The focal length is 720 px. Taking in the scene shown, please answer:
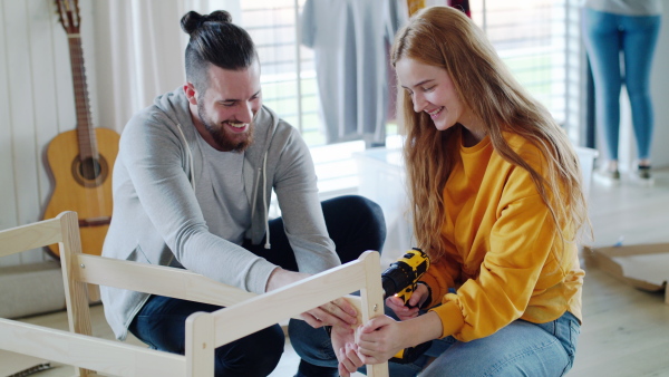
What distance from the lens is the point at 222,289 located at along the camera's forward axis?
1.25 meters

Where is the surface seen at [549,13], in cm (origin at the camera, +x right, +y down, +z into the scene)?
(103, -84, 347)

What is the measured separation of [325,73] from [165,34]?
1.90 ft

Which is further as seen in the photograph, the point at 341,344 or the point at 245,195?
the point at 245,195

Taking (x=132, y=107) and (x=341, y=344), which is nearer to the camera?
(x=341, y=344)

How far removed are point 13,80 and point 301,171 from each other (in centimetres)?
129

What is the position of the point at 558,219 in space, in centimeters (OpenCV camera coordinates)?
(38, 5, 121)

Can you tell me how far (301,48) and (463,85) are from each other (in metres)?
1.48

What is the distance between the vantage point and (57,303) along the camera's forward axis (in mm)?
2344

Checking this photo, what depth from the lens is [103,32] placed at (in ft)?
8.07

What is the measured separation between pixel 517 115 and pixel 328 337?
57 centimetres

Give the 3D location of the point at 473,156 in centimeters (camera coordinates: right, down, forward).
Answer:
(26, -6, 136)

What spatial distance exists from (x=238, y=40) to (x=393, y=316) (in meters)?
0.64

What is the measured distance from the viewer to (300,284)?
1019 mm

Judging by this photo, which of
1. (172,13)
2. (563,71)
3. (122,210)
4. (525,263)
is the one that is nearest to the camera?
(525,263)

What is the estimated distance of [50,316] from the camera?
232 cm

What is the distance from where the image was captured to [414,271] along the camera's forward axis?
1318 mm

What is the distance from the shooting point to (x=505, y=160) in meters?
1.25

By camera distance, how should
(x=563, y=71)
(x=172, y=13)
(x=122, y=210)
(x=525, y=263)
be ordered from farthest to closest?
(x=563, y=71) > (x=172, y=13) > (x=122, y=210) > (x=525, y=263)

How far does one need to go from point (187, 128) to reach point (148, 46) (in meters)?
1.04

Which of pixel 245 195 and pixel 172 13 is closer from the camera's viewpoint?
pixel 245 195

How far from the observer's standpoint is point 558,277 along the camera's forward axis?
1.27 m

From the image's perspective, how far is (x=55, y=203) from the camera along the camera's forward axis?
93.7 inches
